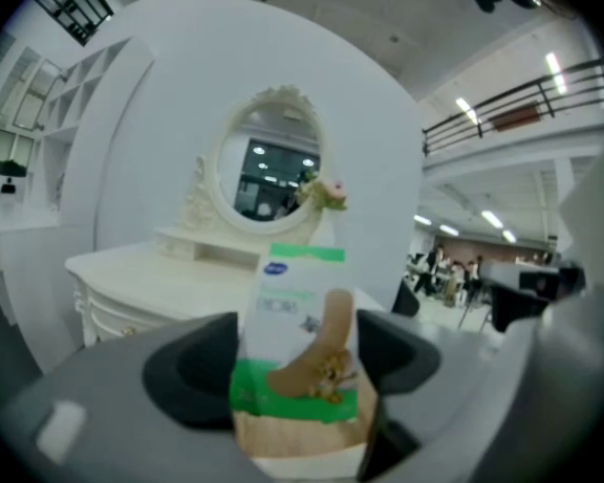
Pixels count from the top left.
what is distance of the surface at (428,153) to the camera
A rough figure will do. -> Close to 2.61 metres.
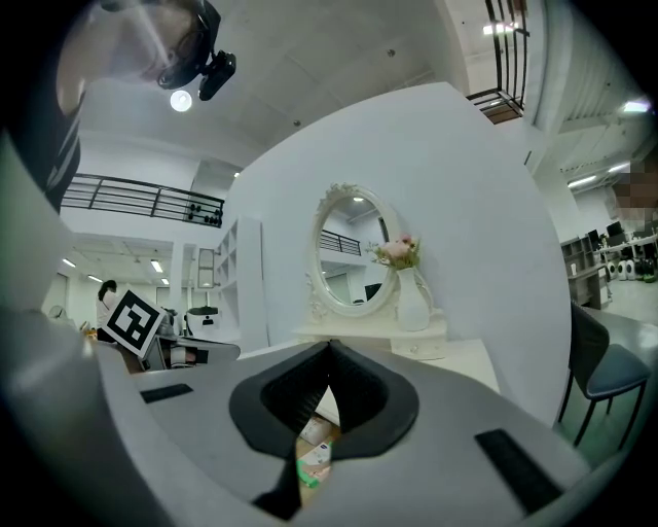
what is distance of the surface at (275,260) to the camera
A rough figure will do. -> Close to 1.25 metres.
